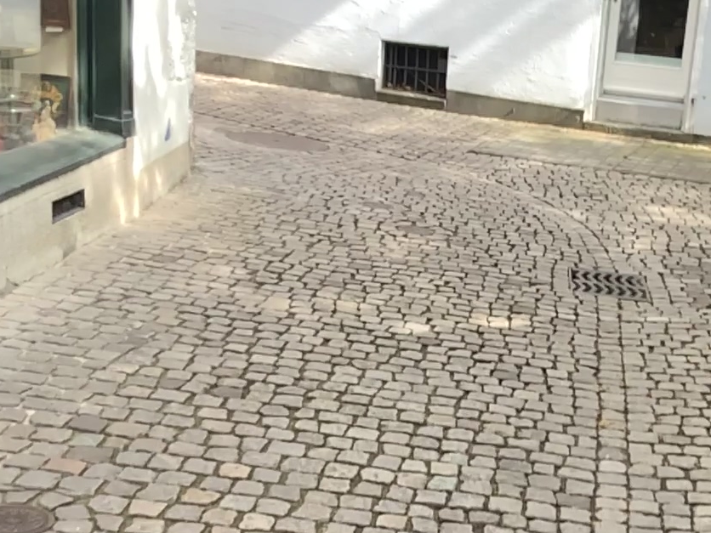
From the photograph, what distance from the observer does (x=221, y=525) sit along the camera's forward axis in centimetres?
335

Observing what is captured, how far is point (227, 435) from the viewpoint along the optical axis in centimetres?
397

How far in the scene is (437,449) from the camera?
403cm

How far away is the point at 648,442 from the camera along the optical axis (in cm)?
422
